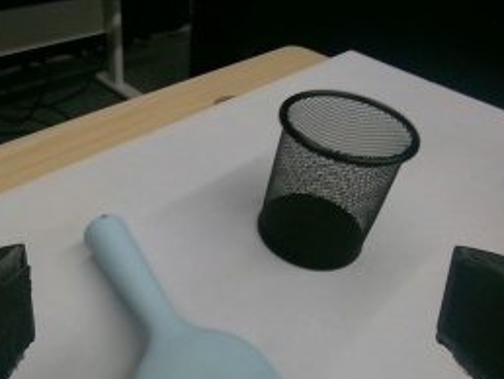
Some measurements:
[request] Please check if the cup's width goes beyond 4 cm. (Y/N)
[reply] Y
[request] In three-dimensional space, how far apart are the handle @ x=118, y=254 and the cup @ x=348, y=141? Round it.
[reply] approx 19 cm
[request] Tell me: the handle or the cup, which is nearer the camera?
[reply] That would be the handle.
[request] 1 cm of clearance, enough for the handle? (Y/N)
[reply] N
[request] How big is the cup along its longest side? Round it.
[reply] It comes to about 13 cm.
